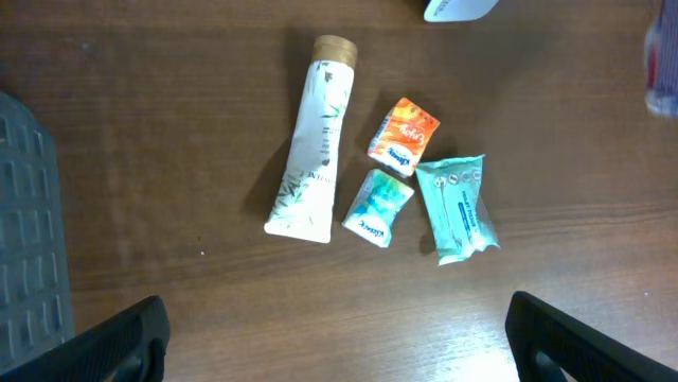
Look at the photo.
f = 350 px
**Stitching this image onto the right end of a panorama, would the grey bin seen at (36, 313) sit nearer the stitch line than the far edge? Answer in JSON.**
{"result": "yes"}

**Quick one, camera's view: which side of the green packet seen at (450, 176) is farther from the gripper, right or left? Answer in JSON.**
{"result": "right"}

**From the camera's view, which side of the green packet seen at (450, 176), right or left, is farther from the gripper? Answer in JSON.**
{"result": "right"}

**To lose sight of the grey bin seen at (36, 313) as quickly as possible by panning, which way should the camera go, right or left? Answer in JSON.**
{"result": "right"}

